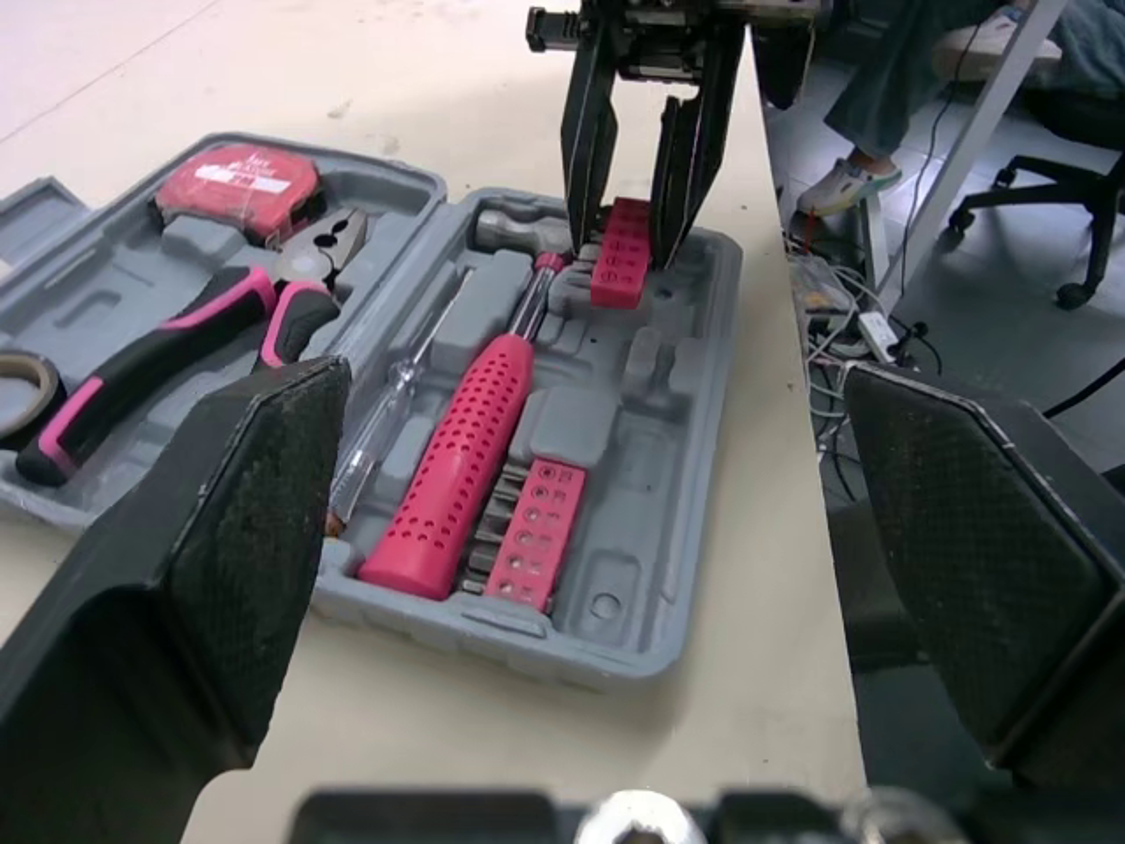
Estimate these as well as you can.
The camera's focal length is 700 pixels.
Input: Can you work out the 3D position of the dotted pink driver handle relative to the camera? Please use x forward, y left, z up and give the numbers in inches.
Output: (6.8, 1.5, -1.4)
